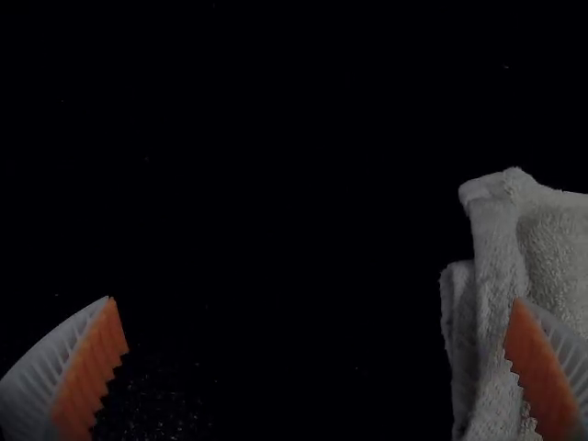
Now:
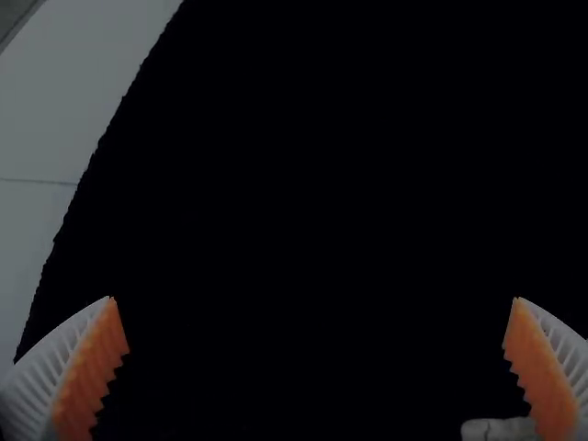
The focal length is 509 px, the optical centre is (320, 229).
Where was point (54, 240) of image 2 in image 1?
out of view
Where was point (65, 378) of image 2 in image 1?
on the gripper
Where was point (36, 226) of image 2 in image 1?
out of view
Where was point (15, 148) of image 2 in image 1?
out of view
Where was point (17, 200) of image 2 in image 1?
out of view
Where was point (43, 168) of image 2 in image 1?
out of view
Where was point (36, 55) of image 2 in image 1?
out of view
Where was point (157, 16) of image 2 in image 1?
out of view
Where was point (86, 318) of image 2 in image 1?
on the gripper
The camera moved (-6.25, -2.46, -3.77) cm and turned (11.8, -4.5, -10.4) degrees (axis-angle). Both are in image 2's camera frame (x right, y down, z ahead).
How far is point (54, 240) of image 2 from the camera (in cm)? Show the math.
Match in image 1: out of view, so can't triangulate
Estimated depth ≈ 25.4 cm
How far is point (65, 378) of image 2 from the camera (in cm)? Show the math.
Match in image 1: it moves with the camera, so can't triangulate
Estimated depth ≈ 8.8 cm
